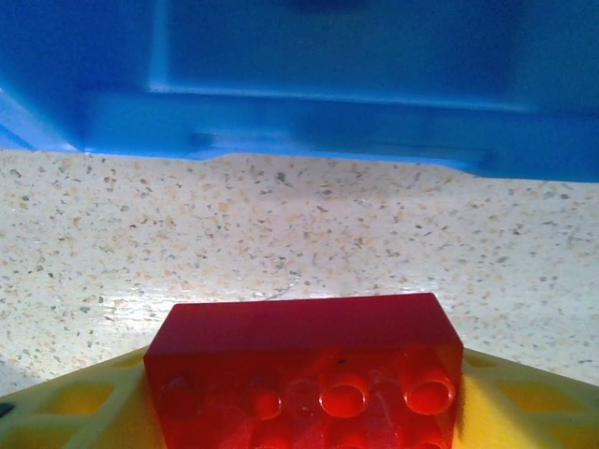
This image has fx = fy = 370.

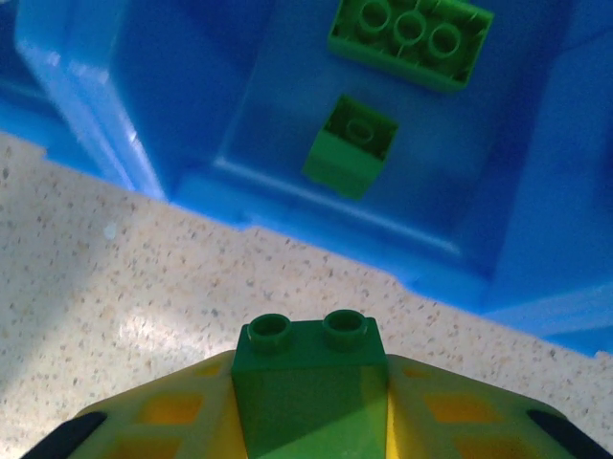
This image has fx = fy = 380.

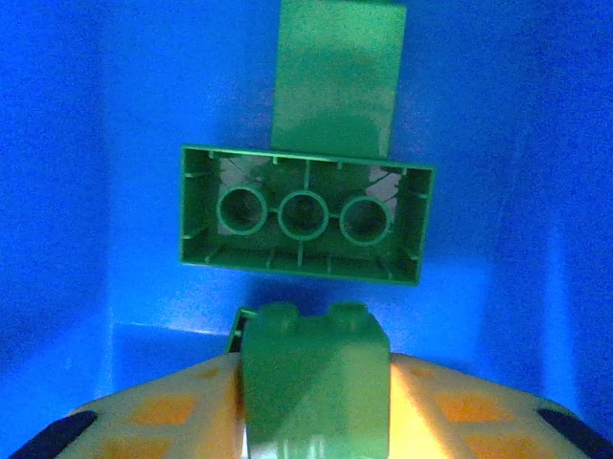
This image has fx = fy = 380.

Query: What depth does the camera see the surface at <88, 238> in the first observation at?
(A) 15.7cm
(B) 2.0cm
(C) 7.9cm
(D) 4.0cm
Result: (A) 15.7cm
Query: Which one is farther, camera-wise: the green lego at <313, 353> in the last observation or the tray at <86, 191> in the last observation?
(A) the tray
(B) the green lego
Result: (A) the tray
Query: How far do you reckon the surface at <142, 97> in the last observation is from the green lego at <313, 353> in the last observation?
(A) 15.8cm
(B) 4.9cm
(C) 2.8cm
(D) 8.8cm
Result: (D) 8.8cm
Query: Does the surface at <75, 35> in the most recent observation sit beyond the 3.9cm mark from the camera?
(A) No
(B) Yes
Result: (B) Yes
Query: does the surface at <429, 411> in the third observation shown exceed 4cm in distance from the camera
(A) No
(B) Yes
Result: (B) Yes
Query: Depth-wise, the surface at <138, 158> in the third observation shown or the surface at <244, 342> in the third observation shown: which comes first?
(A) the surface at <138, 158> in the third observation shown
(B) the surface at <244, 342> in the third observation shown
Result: (B) the surface at <244, 342> in the third observation shown
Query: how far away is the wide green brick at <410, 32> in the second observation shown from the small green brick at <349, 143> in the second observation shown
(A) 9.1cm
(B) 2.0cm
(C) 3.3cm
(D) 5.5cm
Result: (D) 5.5cm
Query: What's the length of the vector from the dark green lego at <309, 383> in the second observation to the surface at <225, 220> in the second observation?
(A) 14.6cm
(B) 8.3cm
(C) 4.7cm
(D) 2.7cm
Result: (B) 8.3cm
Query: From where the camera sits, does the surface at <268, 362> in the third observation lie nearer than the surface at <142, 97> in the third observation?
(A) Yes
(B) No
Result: (A) Yes
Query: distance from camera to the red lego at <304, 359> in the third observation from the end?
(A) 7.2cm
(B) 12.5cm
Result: (A) 7.2cm
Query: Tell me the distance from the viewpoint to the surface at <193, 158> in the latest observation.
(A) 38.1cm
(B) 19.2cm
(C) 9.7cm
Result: (C) 9.7cm
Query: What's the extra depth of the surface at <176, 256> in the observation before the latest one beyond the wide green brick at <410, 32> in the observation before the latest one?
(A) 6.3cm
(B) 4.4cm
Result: (B) 4.4cm
